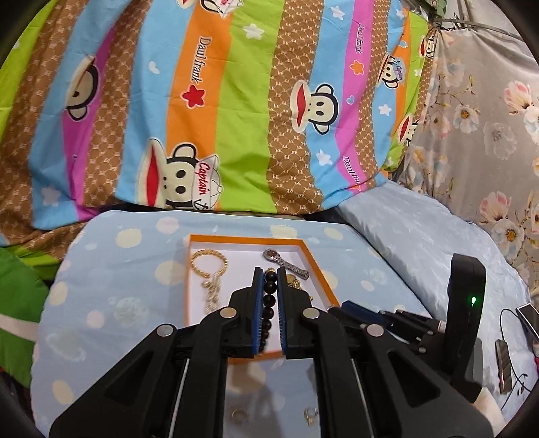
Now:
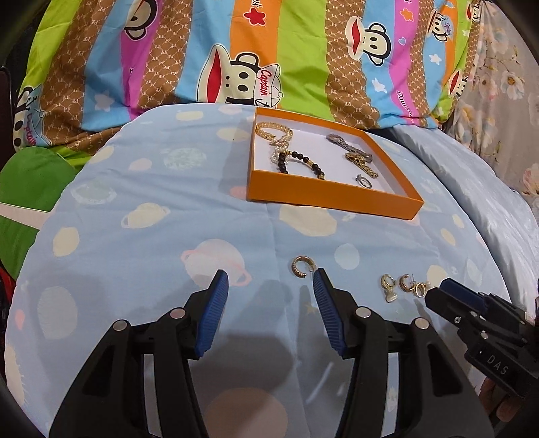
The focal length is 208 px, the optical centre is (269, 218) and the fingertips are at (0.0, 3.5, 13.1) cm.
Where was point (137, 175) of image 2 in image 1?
[96, 332]
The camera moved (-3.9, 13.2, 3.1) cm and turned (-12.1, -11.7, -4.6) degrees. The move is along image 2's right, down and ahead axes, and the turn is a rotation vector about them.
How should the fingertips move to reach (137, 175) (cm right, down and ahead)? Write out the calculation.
Same point in image 1: (96, 332)
Lens distortion: too large to triangulate
Depth: about 19.3 cm
Right of the camera: about -14.5 cm
Down from the camera: about -4.8 cm
From the fingertips = (right, down, depth) - fingertips = (-14.5, -4.8, 19.3) - (0.0, 3.5, 13.1) = (-14.5, -8.3, 6.2) cm
Would closing now pinch that exact spot? no
